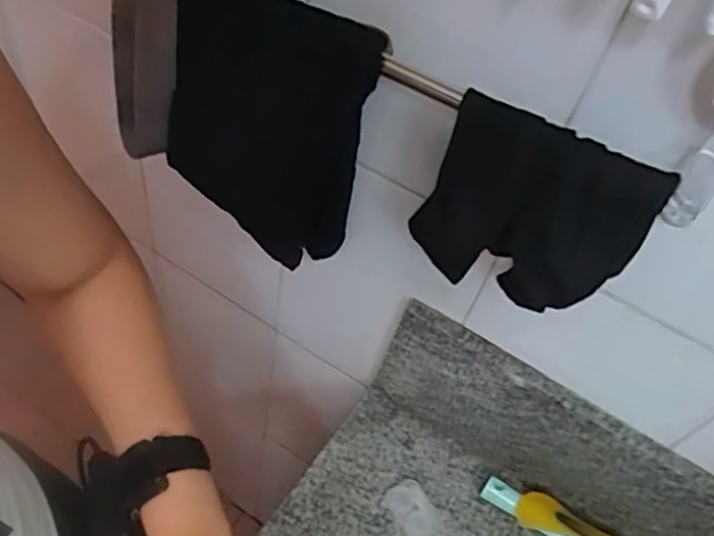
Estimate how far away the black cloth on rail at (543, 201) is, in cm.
41.9
